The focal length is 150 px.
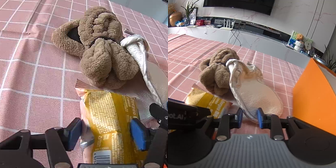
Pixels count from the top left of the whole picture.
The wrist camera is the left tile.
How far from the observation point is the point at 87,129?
0.14 meters

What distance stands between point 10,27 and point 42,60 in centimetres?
9.9

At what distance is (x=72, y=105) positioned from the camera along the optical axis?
19.0cm

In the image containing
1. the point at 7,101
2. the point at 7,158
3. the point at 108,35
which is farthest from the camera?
the point at 108,35

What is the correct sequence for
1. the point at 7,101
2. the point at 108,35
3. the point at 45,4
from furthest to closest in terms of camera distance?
1. the point at 45,4
2. the point at 108,35
3. the point at 7,101

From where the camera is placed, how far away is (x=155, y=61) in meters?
0.30

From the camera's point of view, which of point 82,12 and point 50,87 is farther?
point 82,12

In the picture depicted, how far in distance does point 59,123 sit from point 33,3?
10.86 inches

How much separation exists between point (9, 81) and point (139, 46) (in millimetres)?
171

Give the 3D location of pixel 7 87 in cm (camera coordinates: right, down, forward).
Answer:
(-9.8, 0.3, 17.6)

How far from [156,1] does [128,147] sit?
5.204ft

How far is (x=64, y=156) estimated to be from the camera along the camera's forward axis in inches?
2.75

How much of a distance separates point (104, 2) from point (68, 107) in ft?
1.17

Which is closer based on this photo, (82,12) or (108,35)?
(108,35)

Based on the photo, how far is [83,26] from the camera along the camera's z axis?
20.6cm

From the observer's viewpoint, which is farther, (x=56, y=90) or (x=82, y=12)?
(x=82, y=12)

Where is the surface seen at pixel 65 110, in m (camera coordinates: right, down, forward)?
(-0.023, 0.032, 0.183)

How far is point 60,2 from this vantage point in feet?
1.09

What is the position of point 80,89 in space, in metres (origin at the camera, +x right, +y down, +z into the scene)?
(-0.004, 0.005, 0.162)

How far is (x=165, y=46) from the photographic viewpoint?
14.11 inches

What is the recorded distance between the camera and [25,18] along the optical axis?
0.860ft

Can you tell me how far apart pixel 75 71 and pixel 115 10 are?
0.899 ft

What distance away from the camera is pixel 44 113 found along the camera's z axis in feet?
0.57
